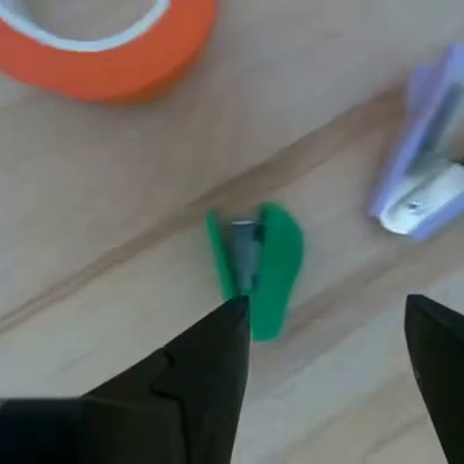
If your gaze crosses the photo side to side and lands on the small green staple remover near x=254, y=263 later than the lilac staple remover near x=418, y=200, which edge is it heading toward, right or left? left
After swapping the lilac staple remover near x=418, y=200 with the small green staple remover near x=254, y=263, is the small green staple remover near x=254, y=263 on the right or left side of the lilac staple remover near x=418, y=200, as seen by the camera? right
